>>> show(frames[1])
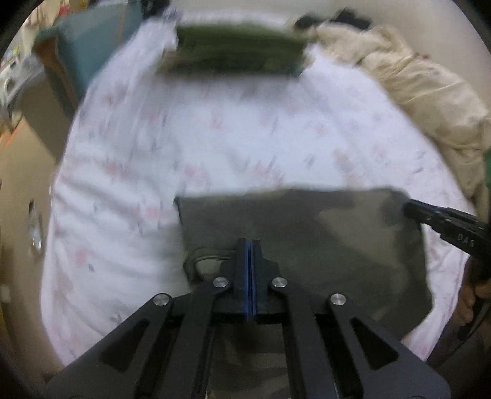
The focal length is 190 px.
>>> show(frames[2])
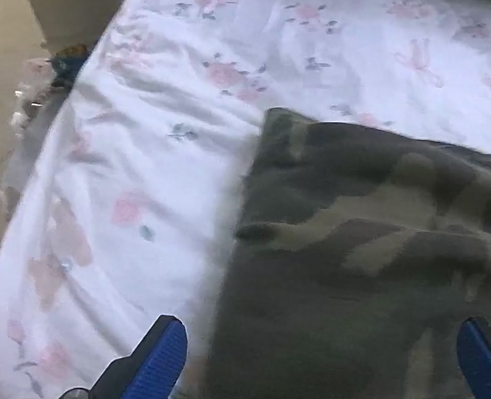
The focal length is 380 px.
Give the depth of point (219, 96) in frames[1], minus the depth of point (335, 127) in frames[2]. 0.083m
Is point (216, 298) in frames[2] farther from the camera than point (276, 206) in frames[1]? yes
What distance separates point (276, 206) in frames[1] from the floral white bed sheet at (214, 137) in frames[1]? 0.143m
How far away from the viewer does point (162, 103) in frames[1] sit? 0.268m
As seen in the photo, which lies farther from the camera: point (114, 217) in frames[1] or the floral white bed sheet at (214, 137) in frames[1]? the floral white bed sheet at (214, 137) in frames[1]
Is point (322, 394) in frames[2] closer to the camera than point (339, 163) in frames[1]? yes
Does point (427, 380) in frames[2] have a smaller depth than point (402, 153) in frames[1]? yes
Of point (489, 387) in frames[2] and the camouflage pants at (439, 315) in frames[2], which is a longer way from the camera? the camouflage pants at (439, 315) in frames[2]
